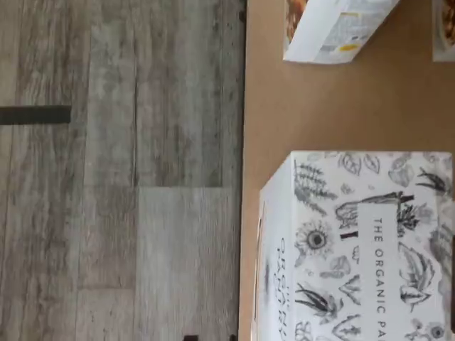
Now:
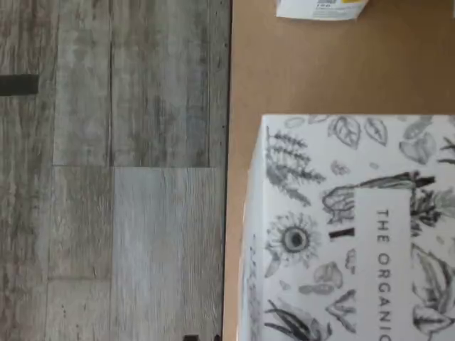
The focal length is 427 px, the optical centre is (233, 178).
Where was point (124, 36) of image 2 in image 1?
[147, 72]
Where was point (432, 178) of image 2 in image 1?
[412, 196]
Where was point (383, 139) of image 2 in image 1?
[377, 169]
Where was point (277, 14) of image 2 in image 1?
[285, 59]
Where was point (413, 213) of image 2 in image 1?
[399, 221]
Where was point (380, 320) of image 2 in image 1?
[377, 295]
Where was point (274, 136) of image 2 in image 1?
[300, 166]
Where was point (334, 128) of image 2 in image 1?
[342, 161]
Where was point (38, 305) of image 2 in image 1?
[68, 311]
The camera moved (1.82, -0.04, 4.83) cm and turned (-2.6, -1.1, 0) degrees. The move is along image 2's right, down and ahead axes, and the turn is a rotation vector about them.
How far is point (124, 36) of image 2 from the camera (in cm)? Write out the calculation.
Same point in image 1: (147, 72)
Lens distortion: small
Corrected for the turn = (147, 72) rotated by (2.6, 1.1, 0) degrees = (154, 52)
Disparity in x = 154 - 124 = 30 px
Pixels from centre = 154 - 233 = -79 px
Depth = (focal length * move right - pixels from centre * move ahead) / disparity = (427 * 1.82 - (-79) * 4.83) / 30 = (777.14 - (-381.57)) / 30 = 1158.71 / 30 = 38.6 cm
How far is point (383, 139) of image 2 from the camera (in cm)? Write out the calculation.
Same point in image 1: (377, 169)
Lens distortion: small
Corrected for the turn = (377, 169) rotated by (2.6, 1.1, 0) degrees = (386, 149)
Disparity in y = 149 - 139 = 10 px
Pixels from centre = 149 - 178 = -29 px
Depth = (focal length * move down - pixels from centre * move ahead) / disparity = (427 * (-0.04) - (-29) * 4.83) / 10 = (-17.08 - (-140.07)) / 10 = 122.99 / 10 = 12.3 cm
